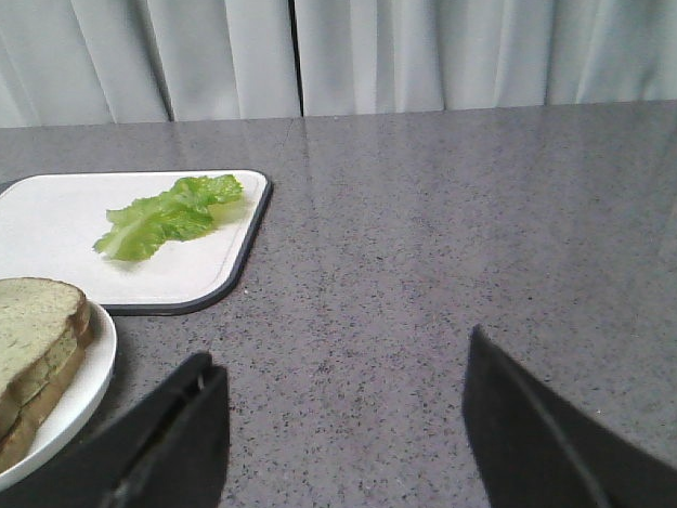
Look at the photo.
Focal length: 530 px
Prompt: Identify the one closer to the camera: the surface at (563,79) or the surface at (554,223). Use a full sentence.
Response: Comparing how far the surface at (563,79) and the surface at (554,223) are from the camera, the nearer is the surface at (554,223).

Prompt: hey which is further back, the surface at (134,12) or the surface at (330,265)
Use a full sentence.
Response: Looking at the surface at (134,12) and the surface at (330,265), the one further back is the surface at (134,12).

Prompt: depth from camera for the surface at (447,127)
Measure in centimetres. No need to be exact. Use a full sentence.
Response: From the viewpoint of this photo, the surface at (447,127) is 70 cm away.

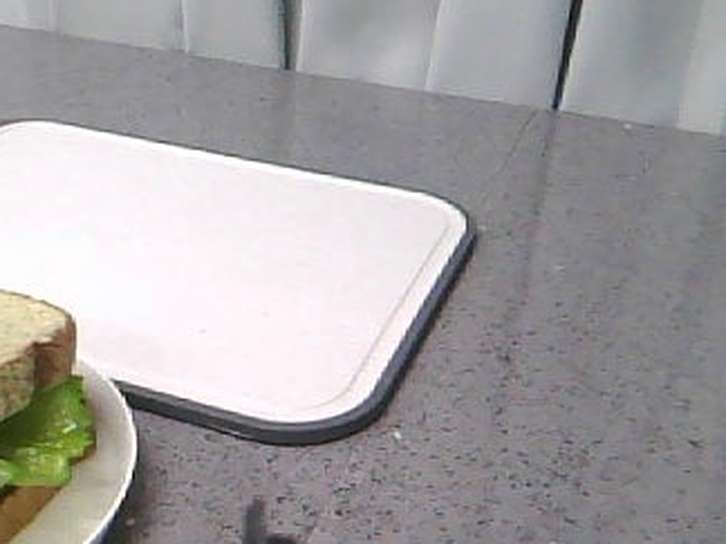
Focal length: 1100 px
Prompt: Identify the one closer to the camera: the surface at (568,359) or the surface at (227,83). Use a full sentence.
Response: Comparing how far the surface at (568,359) and the surface at (227,83) are from the camera, the nearer is the surface at (568,359).

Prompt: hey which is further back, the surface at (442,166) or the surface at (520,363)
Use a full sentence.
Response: Looking at the surface at (442,166) and the surface at (520,363), the one further back is the surface at (442,166).

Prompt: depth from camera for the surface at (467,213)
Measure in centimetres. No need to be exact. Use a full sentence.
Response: From the viewpoint of this photo, the surface at (467,213) is 62 cm away.

